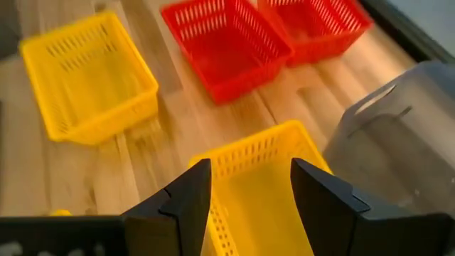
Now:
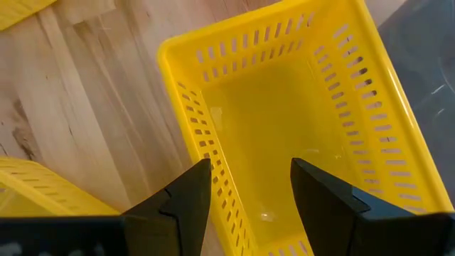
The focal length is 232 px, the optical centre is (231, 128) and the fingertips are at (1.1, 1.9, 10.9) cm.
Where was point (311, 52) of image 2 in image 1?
[283, 155]
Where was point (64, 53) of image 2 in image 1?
[126, 159]
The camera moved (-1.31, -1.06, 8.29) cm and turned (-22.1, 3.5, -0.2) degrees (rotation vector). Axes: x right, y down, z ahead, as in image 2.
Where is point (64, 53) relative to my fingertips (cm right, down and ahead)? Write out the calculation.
Same point in image 1: (126, 159)
Lens distortion: small
Without the rotation = (126, 159) rotated by (22.1, -3.5, 0.2) degrees = (106, 67)
Parallax in x = 106 − 64 = 42 px
Pixels from centre = 106 − 231 = -125 px
Depth = (focal length × move right − pixels from centre × move ahead) ÷ parallax = (232 × (-1.31) − (-125) × 8.29) ÷ 42 = (-303.92 − (-1036.25)) ÷ 42 = 732.33 ÷ 42 = 17.4 cm
Right of the camera ≈ -12.7 cm
Down from the camera ≈ -5.8 cm
Offset = (right, down, depth) − fingertips = (-12.7, -5.8, 17.4) − (1.1, 1.9, 10.9) = (-13.8, -7.7, 6.5) cm
Is that point where the fingertips would close? no
